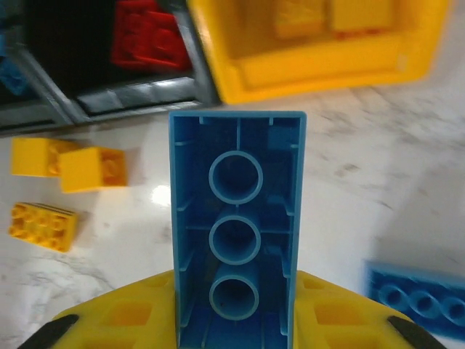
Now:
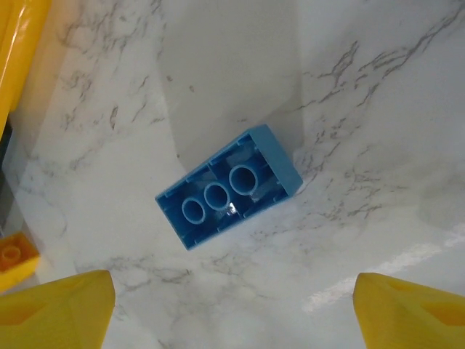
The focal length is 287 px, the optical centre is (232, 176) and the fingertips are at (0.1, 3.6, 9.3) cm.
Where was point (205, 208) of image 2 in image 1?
[404, 301]
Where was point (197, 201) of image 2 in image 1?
[403, 295]
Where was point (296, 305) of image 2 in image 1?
out of view
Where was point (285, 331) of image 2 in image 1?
out of view
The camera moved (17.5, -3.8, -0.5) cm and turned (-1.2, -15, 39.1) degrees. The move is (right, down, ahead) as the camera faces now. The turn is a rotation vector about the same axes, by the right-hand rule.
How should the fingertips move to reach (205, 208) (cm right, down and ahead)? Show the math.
In image 1: (404, 301)
Lens distortion: small
Without the rotation = (404, 301) rotated by (1.2, 15, -39.1) degrees = (577, 126)
Parallax in x = 577 - 205 = 372 px
Pixels from centre = 577 - 232 = 345 px
Depth = (focal length × move right - pixels from centre × move ahead) / parallax = (287 × 17.5 - 345 × (-0.5)) / 372 = (5022.5 - (-172.5)) / 372 = 5195 / 372 = 14.0 cm
Right of the camera = (x - centre x) × depth / focal length = (205 - 232) × 14.0 / 287 = -1.3 cm
Down from the camera = (y - centre y) × depth / focal length = (208 - 176) × 14.0 / 287 = 1.6 cm
From the fingertips = (right, down, depth) - fingertips = (-1.3, 1.6, 14.0) - (0.1, 3.6, 9.3) = (-1.4, -2.0, 4.7) cm
If I closed now, would that point be between the fingertips? no
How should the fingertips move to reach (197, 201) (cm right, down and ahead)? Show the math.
In image 1: (403, 295)
Lens distortion: small
Without the rotation = (403, 295) rotated by (1.2, 15, -39.1) degrees = (571, 121)
Parallax in x = 571 - 197 = 374 px
Pixels from centre = 571 - 232 = 339 px
Depth = (focal length × move right - pixels from centre × move ahead) / parallax = (287 × 17.5 - 339 × (-0.5)) / 374 = (5022.5 - (-169.5)) / 374 = 5192 / 374 = 13.9 cm
Right of the camera = (x - centre x) × depth / focal length = (197 - 232) × 13.9 / 287 = -1.7 cm
Down from the camera = (y - centre y) × depth / focal length = (201 - 176) × 13.9 / 287 = 1.2 cm
From the fingertips = (right, down, depth) - fingertips = (-1.7, 1.2, 13.9) - (0.1, 3.6, 9.3) = (-1.8, -2.4, 4.6) cm
If I closed now, would that point be between the fingertips? no
